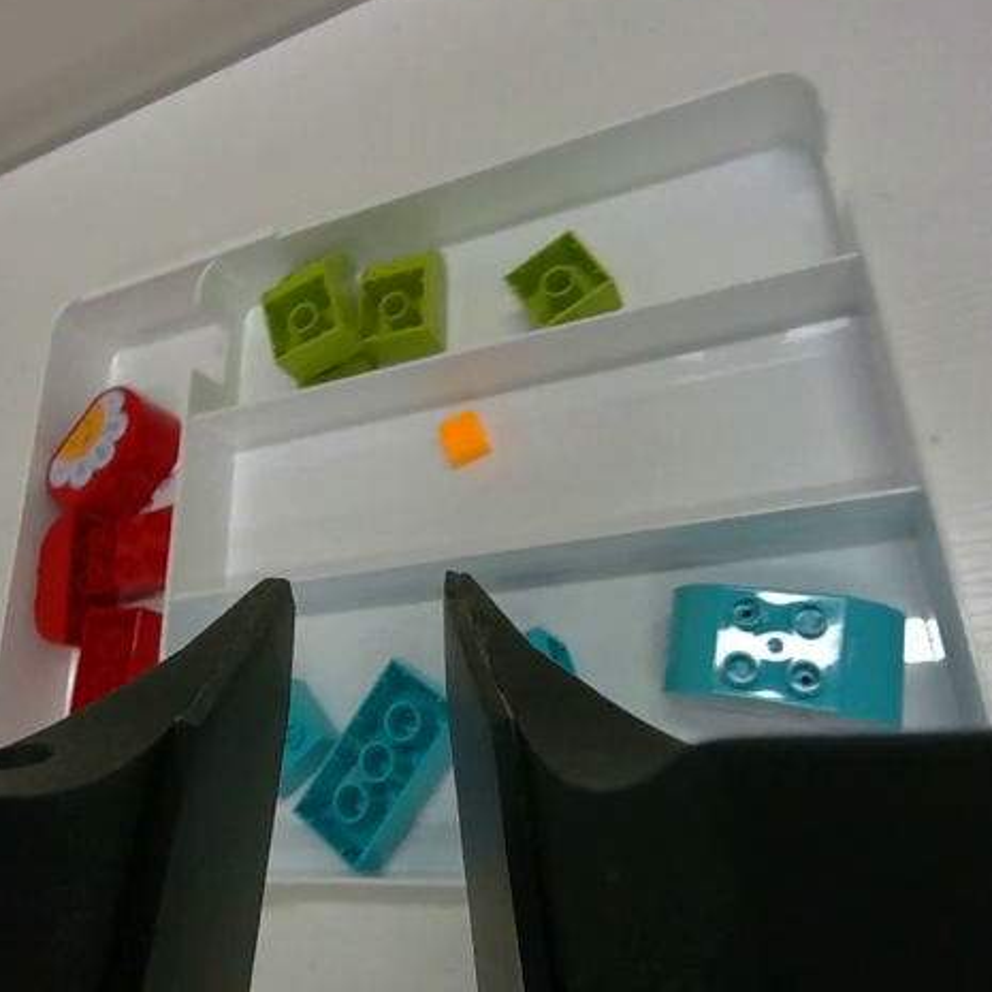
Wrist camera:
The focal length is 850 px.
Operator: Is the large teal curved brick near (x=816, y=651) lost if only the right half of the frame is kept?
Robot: no
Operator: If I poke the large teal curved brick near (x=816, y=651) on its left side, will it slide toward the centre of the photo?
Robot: no
